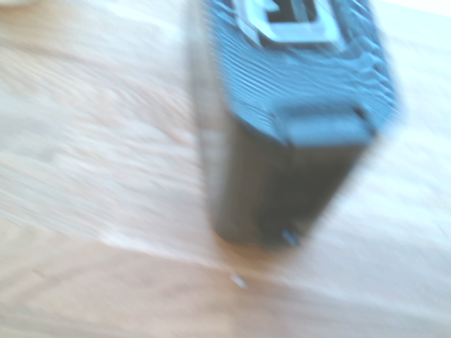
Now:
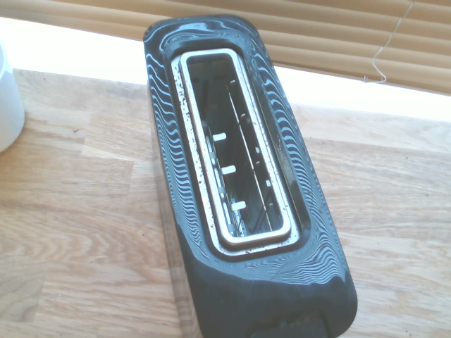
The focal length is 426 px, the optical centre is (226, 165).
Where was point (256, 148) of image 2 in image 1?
out of view
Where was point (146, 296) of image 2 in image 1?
[171, 154]
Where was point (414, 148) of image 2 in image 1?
out of view
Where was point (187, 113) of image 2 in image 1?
out of view
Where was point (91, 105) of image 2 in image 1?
out of view
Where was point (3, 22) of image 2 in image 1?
out of view
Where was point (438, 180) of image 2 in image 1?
out of view
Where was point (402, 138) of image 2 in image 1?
out of view
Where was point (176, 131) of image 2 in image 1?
out of view
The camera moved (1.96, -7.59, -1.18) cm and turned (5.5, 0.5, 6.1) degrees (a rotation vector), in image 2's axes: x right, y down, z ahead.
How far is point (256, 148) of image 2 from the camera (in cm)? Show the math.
Match in image 1: out of view, so can't triangulate
Estimated depth ≈ 25.5 cm
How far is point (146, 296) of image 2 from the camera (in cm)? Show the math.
Match in image 1: (171, 154)
Lens distortion: small
Without the rotation = (171, 154) rotated by (-5.5, -0.5, -6.1) degrees = (168, 201)
Parallax in y = 201 - 296 = -95 px
Pixels from centre = 201 - 165 = 36 px
Depth = (focal length * move down - pixels from centre * move ahead) / parallax = (426 * (-7.59) - 36 * (-1.18)) / (-95) = (-3233.34 - (-42.48)) / (-95) = -3190.86 / (-95) = 33.6 cm
